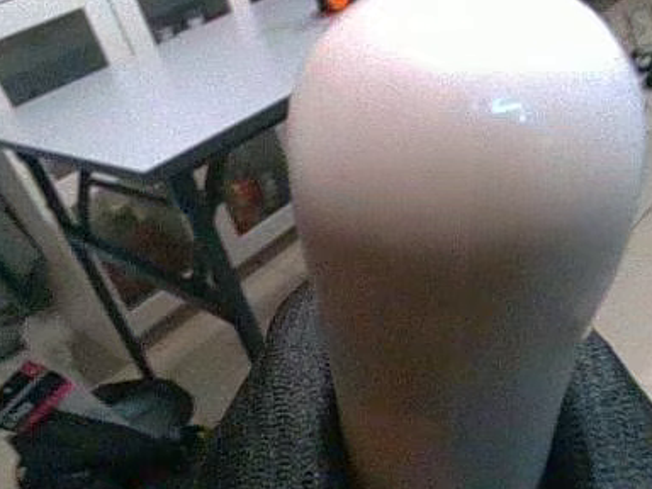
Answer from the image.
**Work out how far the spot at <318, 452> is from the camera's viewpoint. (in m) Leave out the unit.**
0.062

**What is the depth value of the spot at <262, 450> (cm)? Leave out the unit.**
6.2

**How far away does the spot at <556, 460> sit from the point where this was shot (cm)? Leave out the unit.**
6.2

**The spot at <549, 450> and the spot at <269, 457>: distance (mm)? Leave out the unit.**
25

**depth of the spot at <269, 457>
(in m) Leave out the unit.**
0.062

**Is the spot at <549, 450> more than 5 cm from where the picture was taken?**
Yes.

